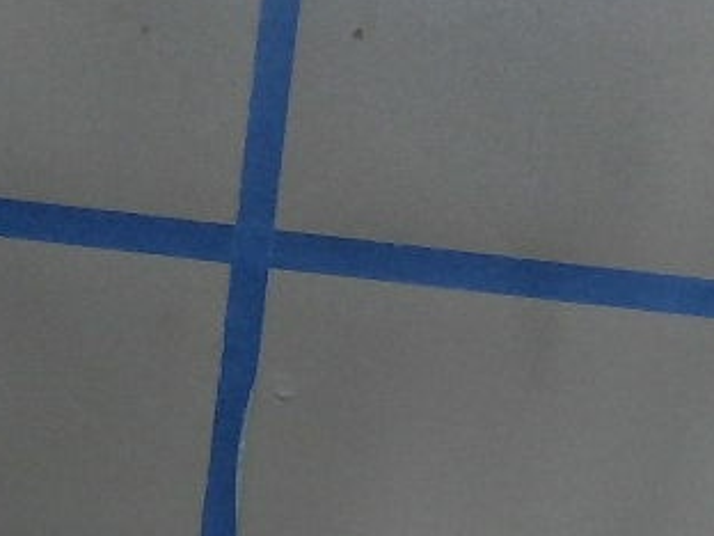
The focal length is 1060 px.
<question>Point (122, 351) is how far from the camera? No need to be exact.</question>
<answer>28 centimeters.</answer>
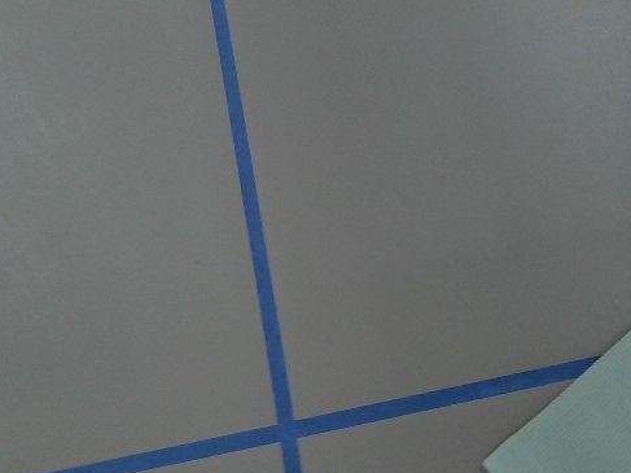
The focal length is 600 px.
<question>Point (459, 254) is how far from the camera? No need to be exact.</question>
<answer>37 centimeters.</answer>
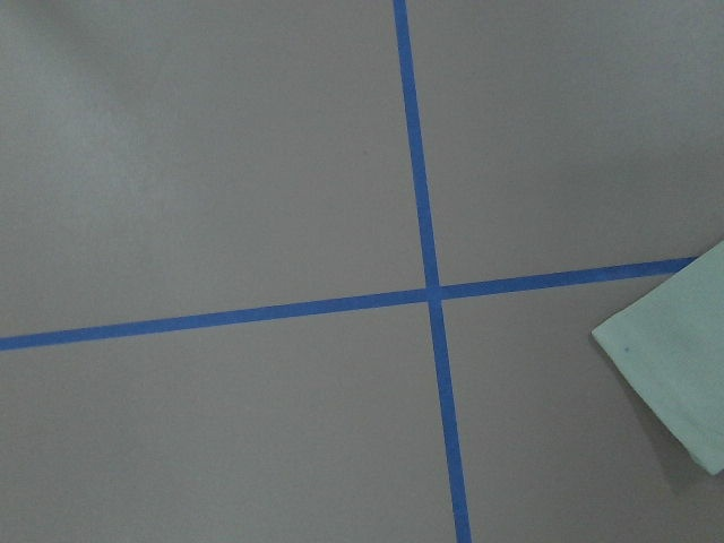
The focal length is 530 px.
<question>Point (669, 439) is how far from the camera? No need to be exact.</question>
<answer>36 centimeters.</answer>
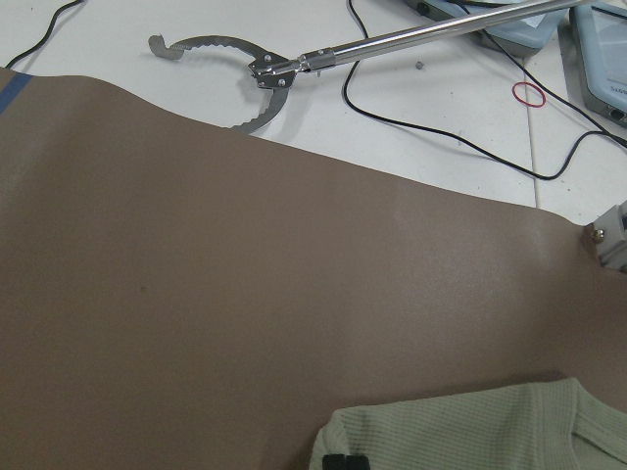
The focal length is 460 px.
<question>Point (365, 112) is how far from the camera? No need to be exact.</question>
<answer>47 centimeters.</answer>
